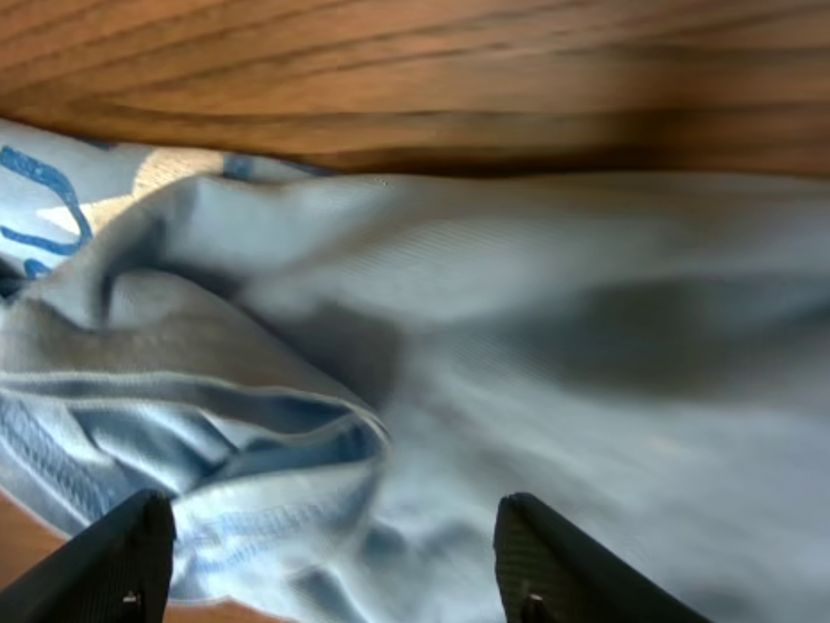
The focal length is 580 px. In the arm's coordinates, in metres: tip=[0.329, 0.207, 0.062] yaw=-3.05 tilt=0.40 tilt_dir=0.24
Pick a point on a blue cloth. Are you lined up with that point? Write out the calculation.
Blue cloth: at (343, 356)
Where the gripper would land: (418, 360)
Gap right in the image ≈ -0.017 m
Gap up in the image ≈ -0.001 m
Image right, in the arm's axes = (cos(yaw), sin(yaw)) = (cos(-3.05), sin(-3.05)) = (-0.996, -0.091)
Image up, in the arm's axes = (-sin(yaw), cos(yaw)) = (0.091, -0.996)
Move = gap right * image right + gap up * image up = -0.017 * (-0.996, -0.091) + (-0.001) * (0.091, -0.996) = (0.017, 0.003) m
New position = tip + move = (0.329, 0.207) + (0.017, 0.003) = (0.346, 0.210) m
Distance to move = sqrt(0.017^2 + 0.003^2) = 0.017 m
Lined up (within 0.02 m)? 0.017 < 0.02, so yes
